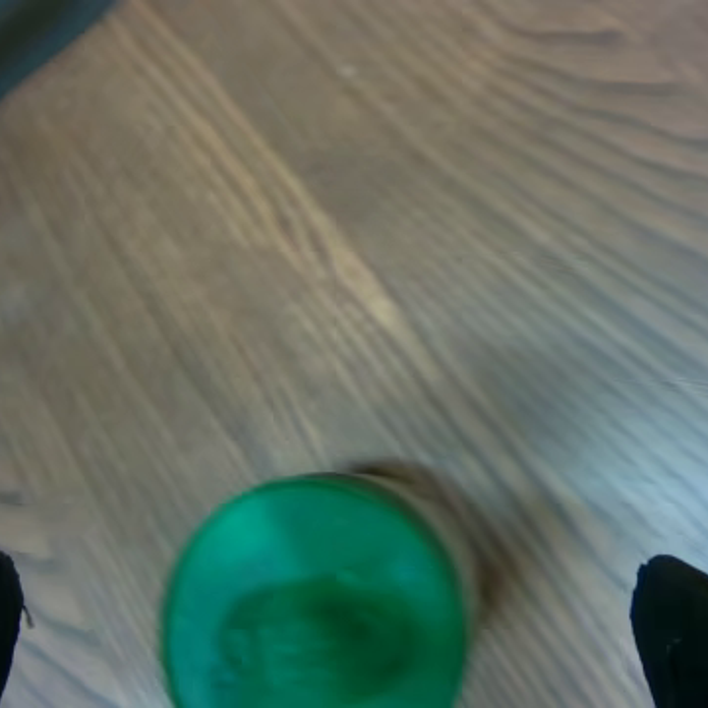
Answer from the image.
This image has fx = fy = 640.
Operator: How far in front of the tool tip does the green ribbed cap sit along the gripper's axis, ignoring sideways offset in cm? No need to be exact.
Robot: About 2 cm.
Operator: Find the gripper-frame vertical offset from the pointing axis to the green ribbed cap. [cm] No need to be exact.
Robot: 3 cm down.
